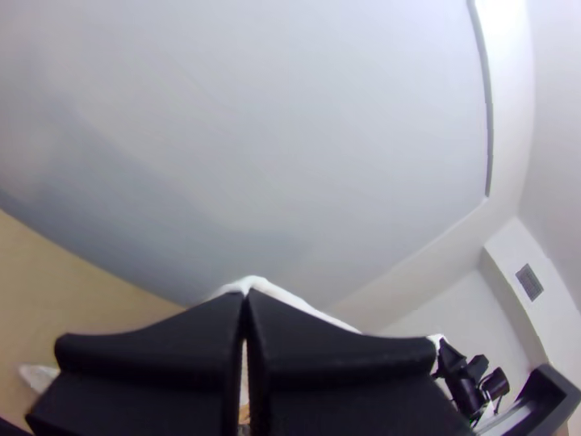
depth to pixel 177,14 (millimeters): 376
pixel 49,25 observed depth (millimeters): 271
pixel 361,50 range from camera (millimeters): 529
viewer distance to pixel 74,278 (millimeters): 458
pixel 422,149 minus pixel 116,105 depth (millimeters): 344
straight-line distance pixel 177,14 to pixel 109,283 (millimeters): 606
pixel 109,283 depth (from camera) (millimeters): 544
